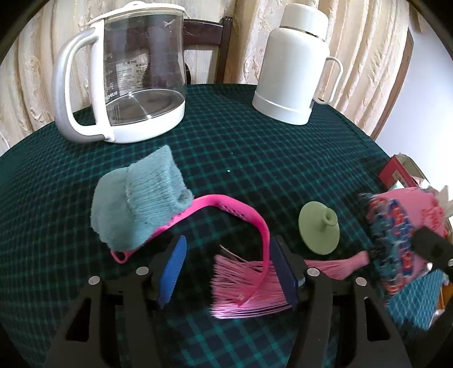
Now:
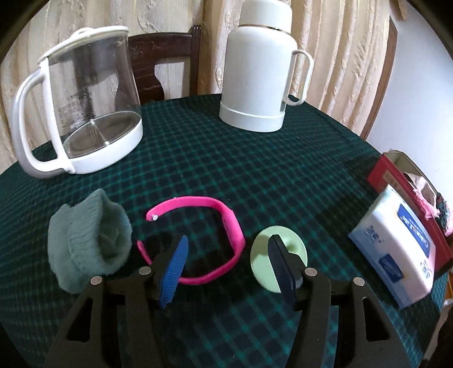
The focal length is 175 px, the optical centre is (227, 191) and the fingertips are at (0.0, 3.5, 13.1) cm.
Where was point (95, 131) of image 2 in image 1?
[136, 103]
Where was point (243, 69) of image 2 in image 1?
[283, 67]
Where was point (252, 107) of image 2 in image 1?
[287, 101]
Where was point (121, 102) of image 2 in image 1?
[167, 79]
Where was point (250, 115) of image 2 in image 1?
[285, 108]
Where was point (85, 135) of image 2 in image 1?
[124, 106]
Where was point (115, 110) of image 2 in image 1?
[157, 86]
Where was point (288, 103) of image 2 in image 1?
[317, 102]
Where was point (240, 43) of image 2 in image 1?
[281, 43]
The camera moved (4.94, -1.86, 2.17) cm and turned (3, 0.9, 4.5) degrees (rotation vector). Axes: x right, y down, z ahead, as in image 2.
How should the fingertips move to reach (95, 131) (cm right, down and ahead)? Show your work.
In image 1: (136, 103)
Lens distortion: too large to triangulate
Depth ≈ 16.3 cm
Right of the camera ≈ -16.4 cm
Down from the camera ≈ -7.5 cm
From the fingertips = (right, down, depth) − fingertips = (-16.4, -7.5, 16.3) − (0.0, 3.5, 13.1) = (-16.4, -11.0, 3.2) cm
Would closing now pinch that exact spot? no
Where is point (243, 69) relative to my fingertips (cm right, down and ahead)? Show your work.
In image 1: (283, 67)
Lens distortion: too large to triangulate
Depth ≈ 21.7 cm
Right of the camera ≈ 2.5 cm
Down from the camera ≈ -18.5 cm
From the fingertips = (right, down, depth) − fingertips = (2.5, -18.5, 21.7) − (0.0, 3.5, 13.1) = (2.5, -22.0, 8.6) cm
Would closing now pinch that exact spot? no
